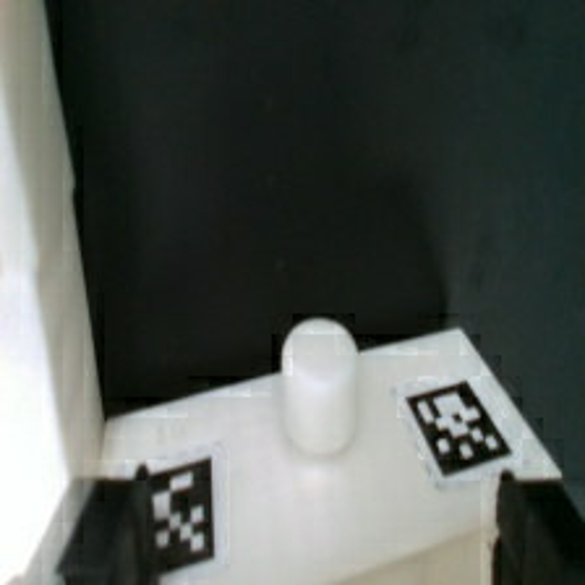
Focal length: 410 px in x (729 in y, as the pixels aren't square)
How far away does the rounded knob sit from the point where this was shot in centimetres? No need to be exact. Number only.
9

